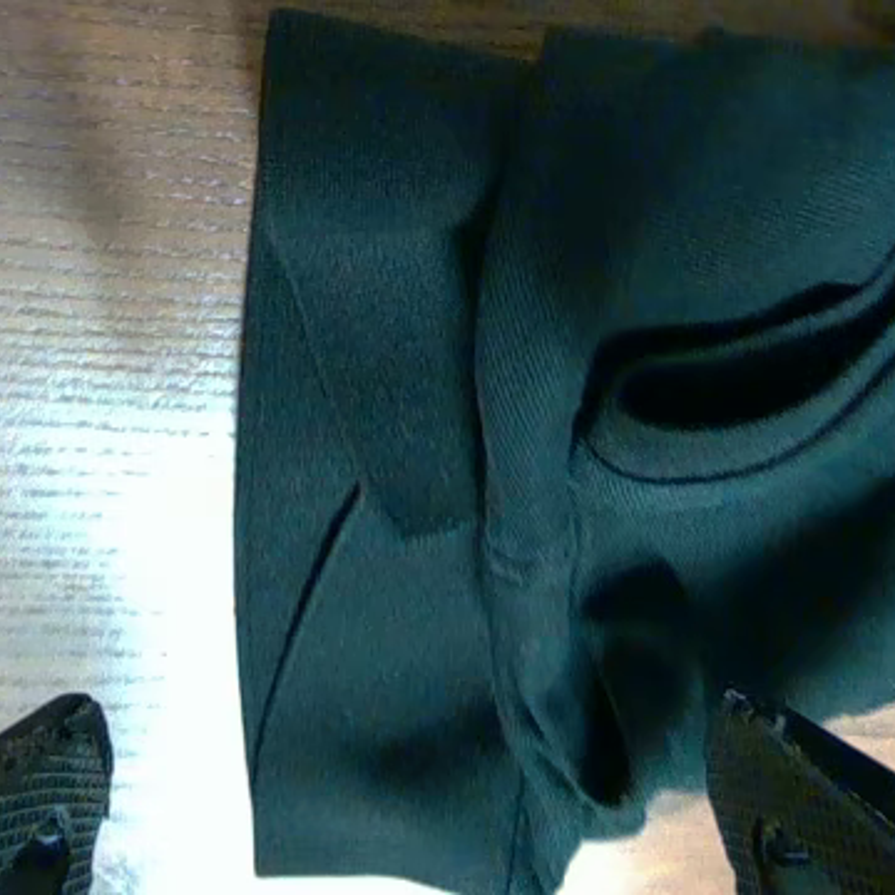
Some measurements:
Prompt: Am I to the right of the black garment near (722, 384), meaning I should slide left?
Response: no

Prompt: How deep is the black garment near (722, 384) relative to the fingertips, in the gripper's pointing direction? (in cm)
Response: 7.9 centimetres

